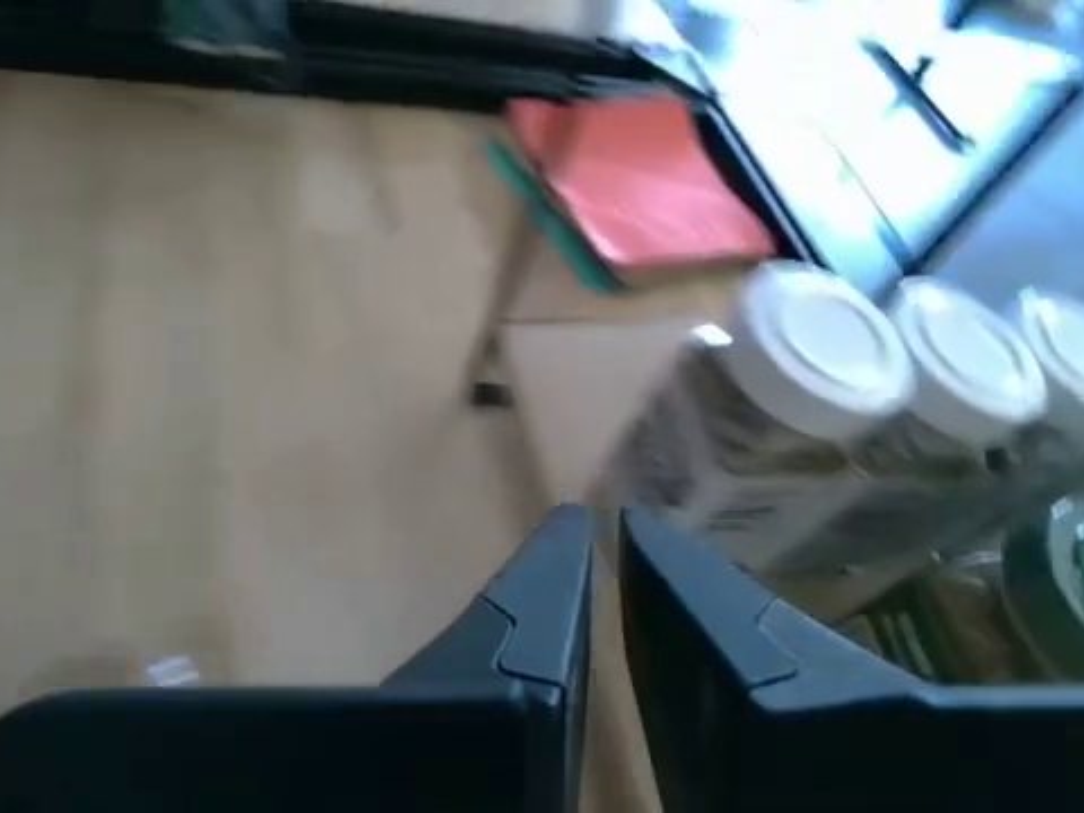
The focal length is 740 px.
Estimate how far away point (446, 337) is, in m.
0.340
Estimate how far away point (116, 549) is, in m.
0.244
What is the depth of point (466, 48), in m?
0.468
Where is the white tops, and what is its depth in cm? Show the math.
Pixel: (823, 351)
Endpoints: (744, 284), (881, 421)
Span in pixels = √((881 − 744)² + (421 − 284)²) = 194 px
Actual span ≈ 4.5 cm
Distance from the camera = focal length × actual span / span in pixels = 740 × 4.5 / 194 = 17.2 cm
